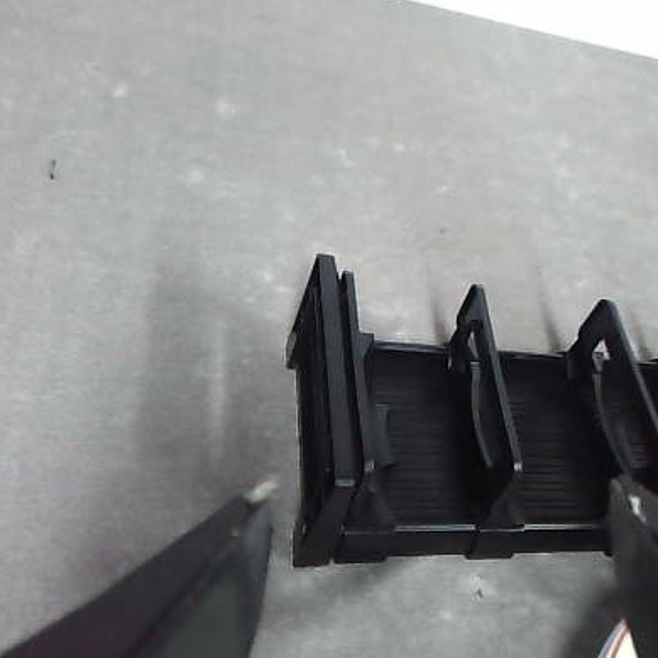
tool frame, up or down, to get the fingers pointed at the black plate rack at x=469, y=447 Down.
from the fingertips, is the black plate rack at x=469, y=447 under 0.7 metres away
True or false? True.
